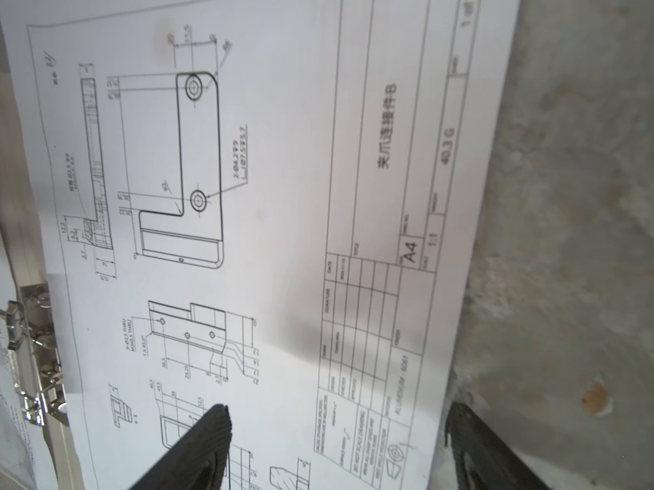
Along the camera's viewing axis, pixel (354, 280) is 10.1 cm out.
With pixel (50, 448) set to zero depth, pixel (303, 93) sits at -12.4 cm.
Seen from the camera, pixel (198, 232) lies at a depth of 12.6 cm.
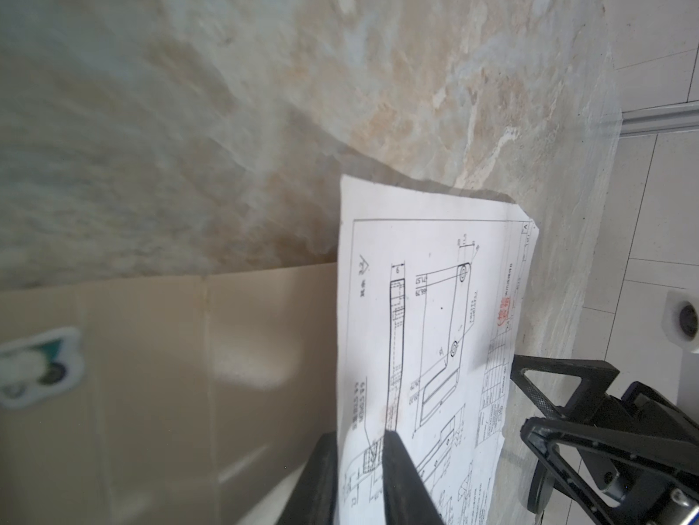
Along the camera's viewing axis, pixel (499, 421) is 24.4 cm out.
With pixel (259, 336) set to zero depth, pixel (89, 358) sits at -2.3 cm.
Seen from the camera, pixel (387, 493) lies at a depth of 7.1 cm.
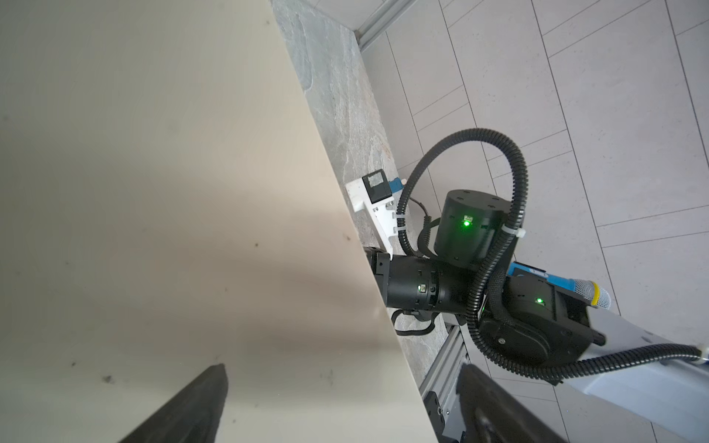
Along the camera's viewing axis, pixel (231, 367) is 12.8 cm out.
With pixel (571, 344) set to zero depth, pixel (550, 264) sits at 29.8 cm.
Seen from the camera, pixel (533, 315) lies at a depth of 21.7 cm.
